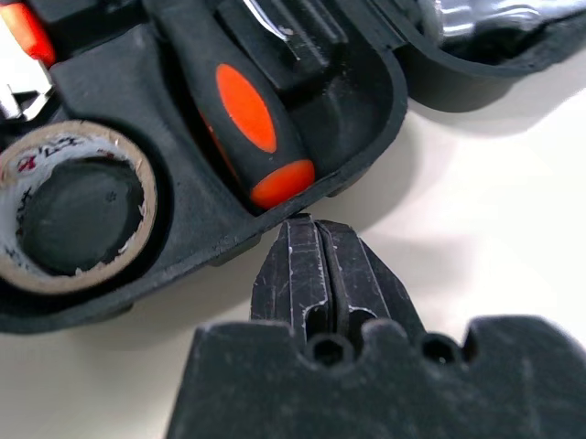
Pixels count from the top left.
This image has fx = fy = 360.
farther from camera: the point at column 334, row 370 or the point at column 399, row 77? the point at column 399, row 77
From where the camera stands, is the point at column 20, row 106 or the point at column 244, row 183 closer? the point at column 244, row 183
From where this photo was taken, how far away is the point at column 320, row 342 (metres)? 0.062 m
